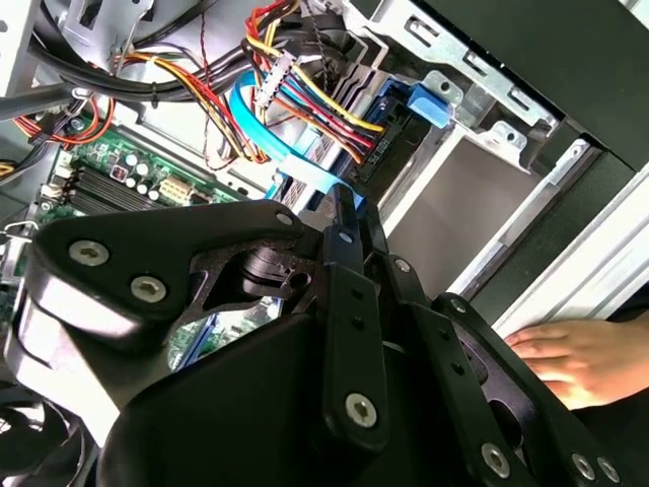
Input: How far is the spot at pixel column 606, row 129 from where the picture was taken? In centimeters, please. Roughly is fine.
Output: ~15 centimeters
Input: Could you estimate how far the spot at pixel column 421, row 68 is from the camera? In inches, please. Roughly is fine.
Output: ~6 inches
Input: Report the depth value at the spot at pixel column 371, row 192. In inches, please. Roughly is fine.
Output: ~7 inches
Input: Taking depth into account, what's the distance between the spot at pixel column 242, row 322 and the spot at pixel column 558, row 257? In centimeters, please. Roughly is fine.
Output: ~27 centimeters
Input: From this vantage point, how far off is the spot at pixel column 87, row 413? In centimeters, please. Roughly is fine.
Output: ~7 centimeters
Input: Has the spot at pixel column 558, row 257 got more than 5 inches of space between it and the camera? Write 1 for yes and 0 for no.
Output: 1
